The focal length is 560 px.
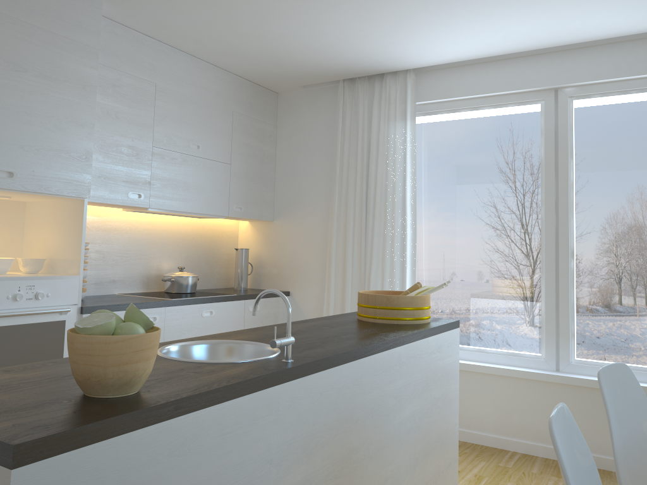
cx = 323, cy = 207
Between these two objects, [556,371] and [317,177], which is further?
[317,177]

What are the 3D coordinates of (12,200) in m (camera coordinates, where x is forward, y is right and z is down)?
(3.33, -1.85, -0.04)

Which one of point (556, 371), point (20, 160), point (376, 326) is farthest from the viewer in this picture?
point (556, 371)

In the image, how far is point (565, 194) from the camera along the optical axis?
12.4 feet

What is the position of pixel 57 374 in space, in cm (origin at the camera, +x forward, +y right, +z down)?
(145, -69, 43)

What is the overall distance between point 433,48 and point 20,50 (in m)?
2.51

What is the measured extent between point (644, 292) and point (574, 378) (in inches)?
27.5

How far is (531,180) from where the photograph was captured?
3.92 metres

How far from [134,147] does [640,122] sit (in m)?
3.28

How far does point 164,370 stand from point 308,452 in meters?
0.51

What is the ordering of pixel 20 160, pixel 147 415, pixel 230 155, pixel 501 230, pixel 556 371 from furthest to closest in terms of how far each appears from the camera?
pixel 230 155, pixel 501 230, pixel 556 371, pixel 20 160, pixel 147 415

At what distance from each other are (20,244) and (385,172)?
100 inches

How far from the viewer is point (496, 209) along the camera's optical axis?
13.2ft

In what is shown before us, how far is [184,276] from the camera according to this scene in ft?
13.6

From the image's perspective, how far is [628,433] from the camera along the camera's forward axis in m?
2.05

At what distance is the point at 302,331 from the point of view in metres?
2.37

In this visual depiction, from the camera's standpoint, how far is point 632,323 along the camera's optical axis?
3533mm

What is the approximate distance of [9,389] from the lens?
4.21 ft

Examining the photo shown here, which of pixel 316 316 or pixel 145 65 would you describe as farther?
pixel 316 316

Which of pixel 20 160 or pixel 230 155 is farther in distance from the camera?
pixel 230 155

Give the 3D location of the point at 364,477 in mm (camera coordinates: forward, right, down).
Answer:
(2001, 146, 966)

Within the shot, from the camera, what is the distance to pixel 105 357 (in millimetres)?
1203

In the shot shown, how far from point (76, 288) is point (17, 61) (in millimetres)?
1218
